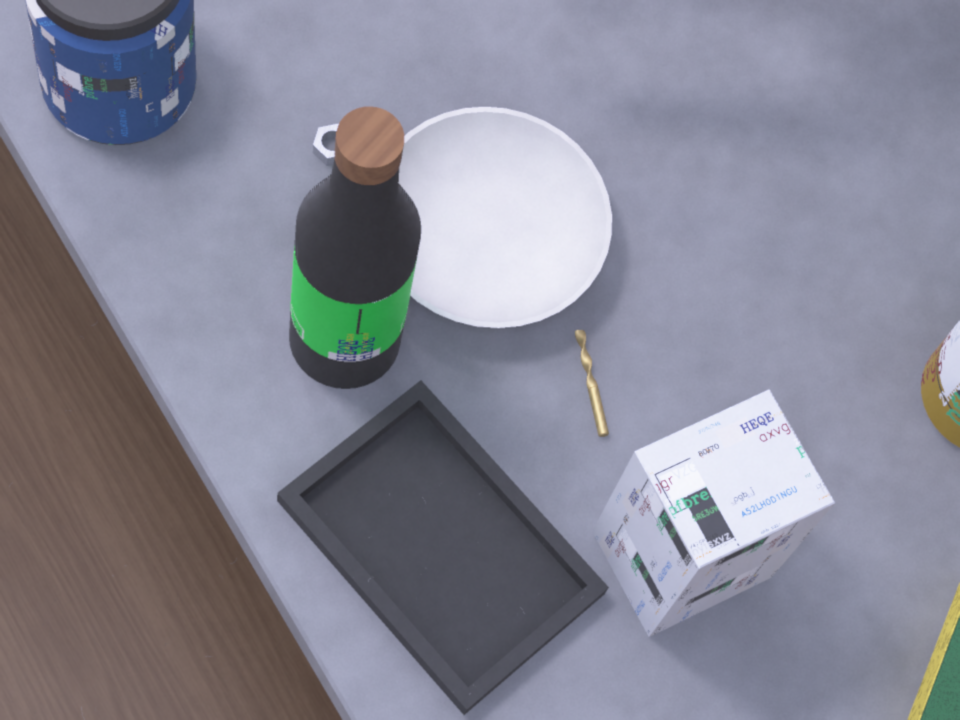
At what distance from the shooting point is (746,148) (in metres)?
1.207

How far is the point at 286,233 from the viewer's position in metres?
1.157

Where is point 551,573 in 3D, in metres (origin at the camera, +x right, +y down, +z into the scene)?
(0.037, 0.111, 1.099)

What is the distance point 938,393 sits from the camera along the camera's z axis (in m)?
1.131

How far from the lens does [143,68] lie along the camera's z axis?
3.576ft

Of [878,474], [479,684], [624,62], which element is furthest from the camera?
[624,62]

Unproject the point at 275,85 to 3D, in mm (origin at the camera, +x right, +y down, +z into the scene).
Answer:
(-115, -154, 1190)

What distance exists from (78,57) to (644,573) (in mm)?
386

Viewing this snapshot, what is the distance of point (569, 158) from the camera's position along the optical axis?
1.165m

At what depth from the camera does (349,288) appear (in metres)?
1.004

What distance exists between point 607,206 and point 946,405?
209 millimetres

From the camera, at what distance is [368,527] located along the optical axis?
1098mm

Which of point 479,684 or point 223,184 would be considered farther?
point 223,184

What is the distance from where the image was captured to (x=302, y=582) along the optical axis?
1086mm

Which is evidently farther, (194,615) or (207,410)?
(194,615)

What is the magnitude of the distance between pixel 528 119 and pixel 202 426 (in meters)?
0.245

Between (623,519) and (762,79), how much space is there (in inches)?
12.21

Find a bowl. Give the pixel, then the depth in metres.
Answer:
[503, 216], 1.170 metres
